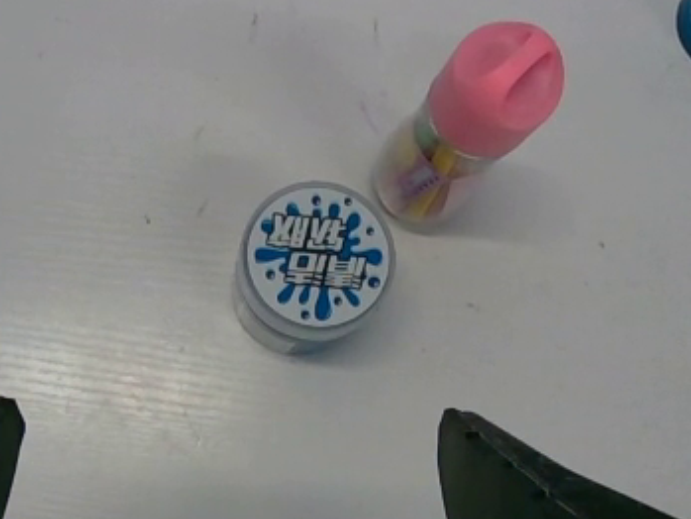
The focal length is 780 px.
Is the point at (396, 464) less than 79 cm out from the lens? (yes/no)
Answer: Yes
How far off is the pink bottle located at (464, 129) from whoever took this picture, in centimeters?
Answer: About 29.7 cm from the camera.
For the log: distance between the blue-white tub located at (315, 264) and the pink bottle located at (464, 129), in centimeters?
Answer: Straight line: 7.6 cm.
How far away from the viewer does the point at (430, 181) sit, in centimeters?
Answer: 35.0 cm.
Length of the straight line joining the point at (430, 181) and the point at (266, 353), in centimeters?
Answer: roughly 11.1 cm
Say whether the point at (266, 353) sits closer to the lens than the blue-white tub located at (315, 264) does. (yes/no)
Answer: No
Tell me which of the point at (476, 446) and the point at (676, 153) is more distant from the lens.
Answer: The point at (676, 153) is more distant.
